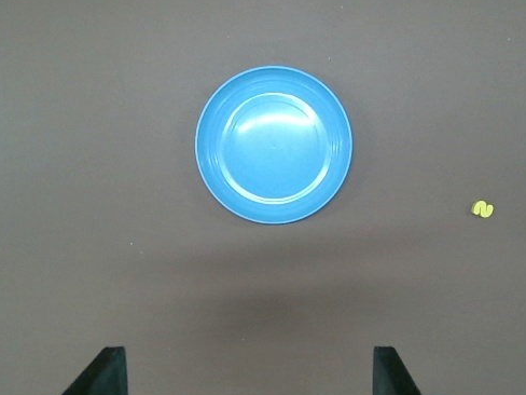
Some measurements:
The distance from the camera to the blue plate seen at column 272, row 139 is 54.1 centimetres.
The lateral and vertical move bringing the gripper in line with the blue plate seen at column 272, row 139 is 0.3 centimetres right and 10.4 centimetres up.
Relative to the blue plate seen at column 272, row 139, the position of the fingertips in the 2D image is lower.
